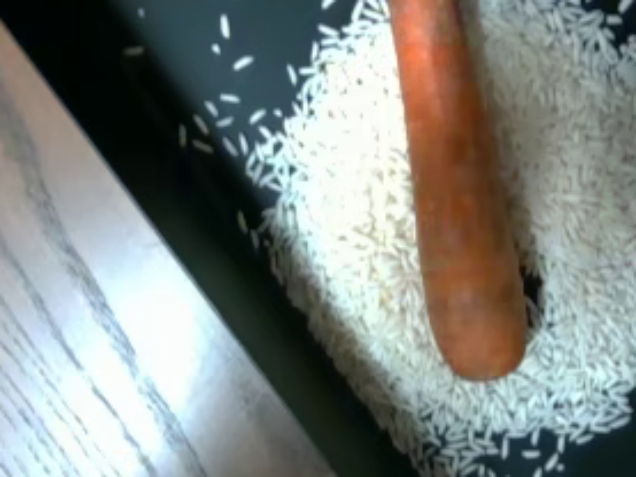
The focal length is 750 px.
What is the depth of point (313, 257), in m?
0.237
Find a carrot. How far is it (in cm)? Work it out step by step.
Pixel: (467, 251)
Edges: (410, 150), (491, 136)
Size in pixels = sqrt((491 - 410)^2 + (150 - 136)^2) = 82 px
True size ≈ 2.3 cm
Distance from the camera = focal length * true size / size in pixels = 750 * 2.3 / 82 = 21.0 cm
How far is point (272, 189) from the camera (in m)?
0.234
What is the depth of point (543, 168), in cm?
22.5
